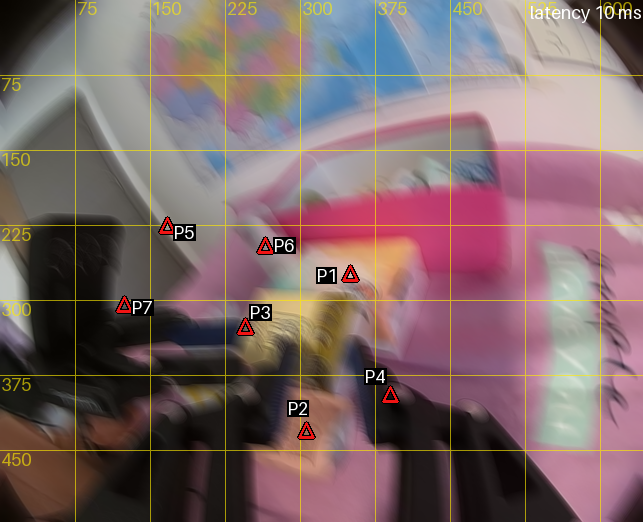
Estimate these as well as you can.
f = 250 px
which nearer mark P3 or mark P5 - Mark P3.
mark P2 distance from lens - 153 millimetres.
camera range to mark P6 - 252 millimetres.
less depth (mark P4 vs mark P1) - Mark P4.
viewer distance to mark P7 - 1089 millimetres.
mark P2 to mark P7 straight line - 1473 millimetres.
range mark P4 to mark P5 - 1595 millimetres.
